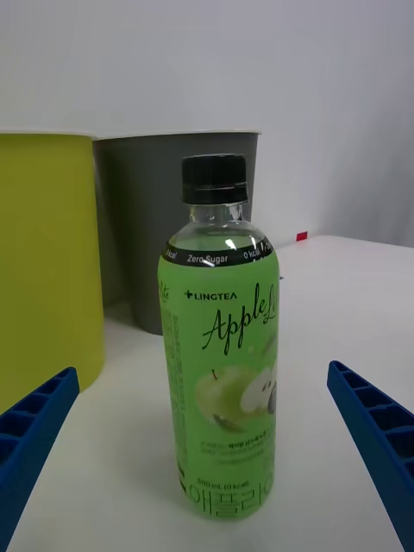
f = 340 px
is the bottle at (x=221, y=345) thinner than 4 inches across Yep
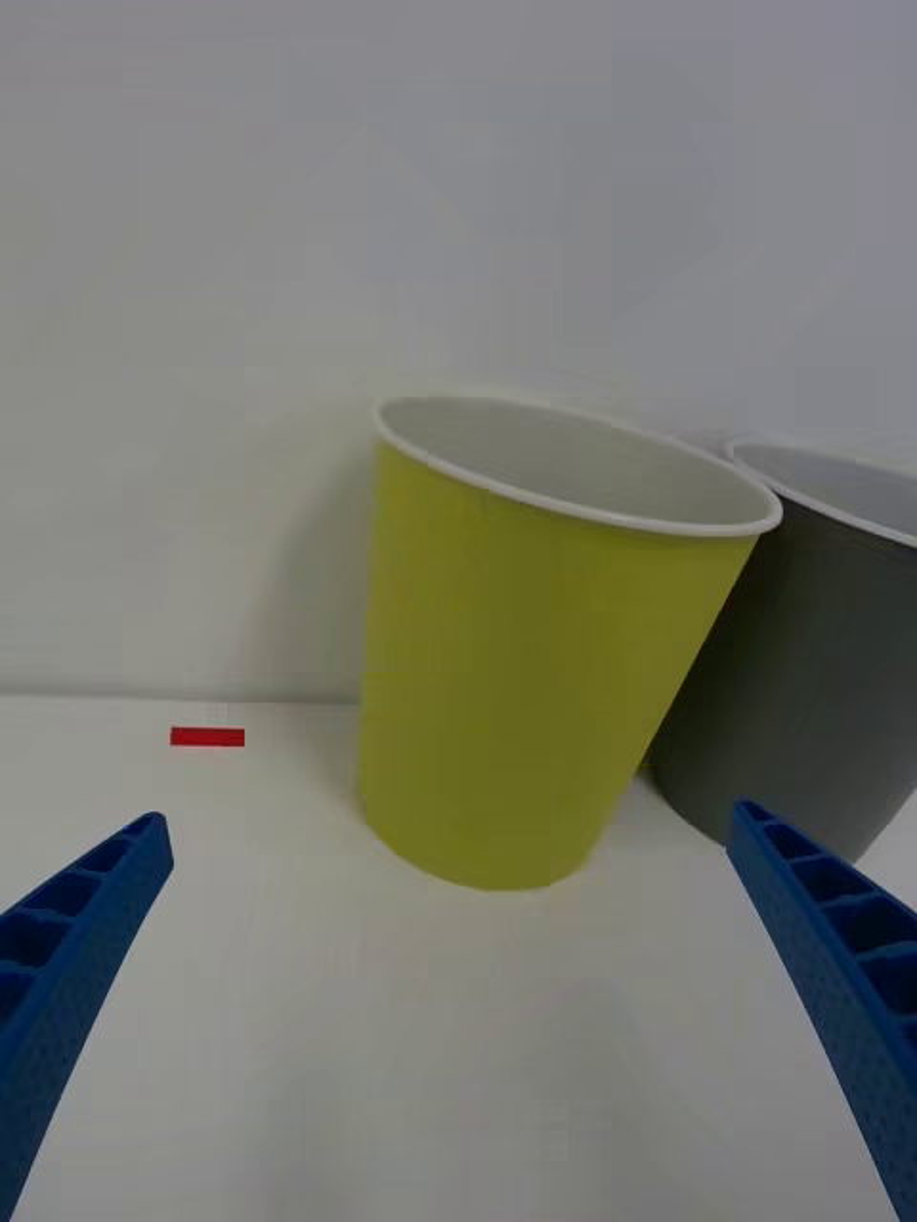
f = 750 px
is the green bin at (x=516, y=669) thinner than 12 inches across Yep
